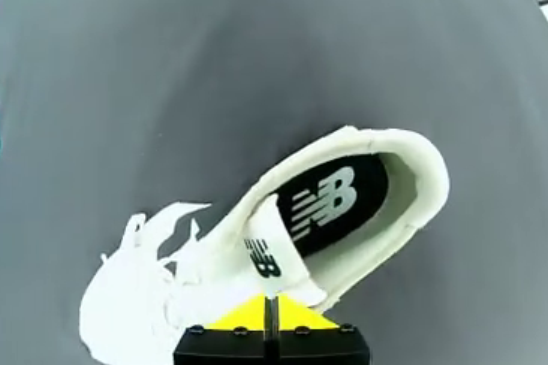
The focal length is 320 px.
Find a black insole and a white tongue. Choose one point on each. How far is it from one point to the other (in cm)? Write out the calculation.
Black insole: at (337, 196), depth ≈ 20.9 cm
White tongue: at (280, 265), depth ≈ 13.4 cm
Difference in the image plane ≈ 4.7 cm
Depth difference = 20.9 - 13.4 = 7.5 cm
Distance = sqrt(difference in the image plane^2 + depth difference^2) = sqrt(4.7^2 + 7.5^2) = 8.9 cm
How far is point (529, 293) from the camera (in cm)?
24.3
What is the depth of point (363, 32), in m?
0.26
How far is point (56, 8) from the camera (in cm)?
25.9
